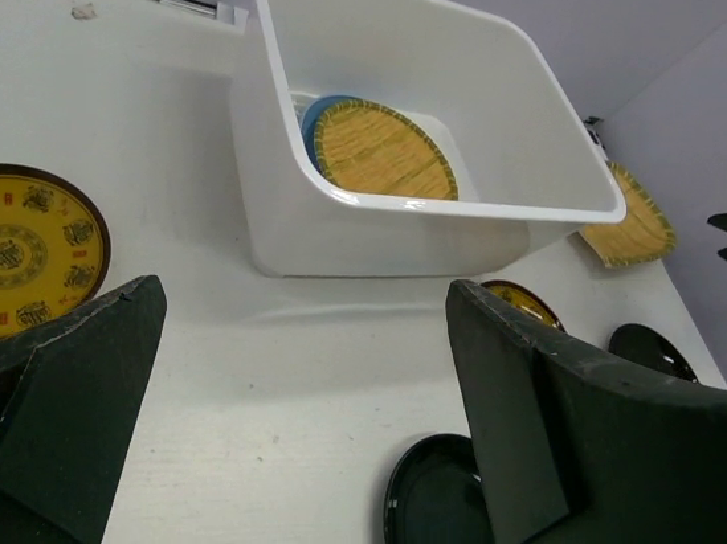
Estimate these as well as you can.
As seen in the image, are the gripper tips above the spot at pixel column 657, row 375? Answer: Yes.
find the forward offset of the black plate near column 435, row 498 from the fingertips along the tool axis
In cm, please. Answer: Approximately 1.9 centimetres.
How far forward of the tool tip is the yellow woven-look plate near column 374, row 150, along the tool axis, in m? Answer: It's 0.332 metres.
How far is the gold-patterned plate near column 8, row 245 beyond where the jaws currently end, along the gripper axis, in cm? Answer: Something like 15.7 centimetres.
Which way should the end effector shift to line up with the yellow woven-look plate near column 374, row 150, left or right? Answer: I'm going with right.
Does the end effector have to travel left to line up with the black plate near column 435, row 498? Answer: No
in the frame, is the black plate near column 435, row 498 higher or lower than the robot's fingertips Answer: The black plate near column 435, row 498 is lower in the frame.
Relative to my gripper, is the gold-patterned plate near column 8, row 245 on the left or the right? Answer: Left for the gold-patterned plate near column 8, row 245.
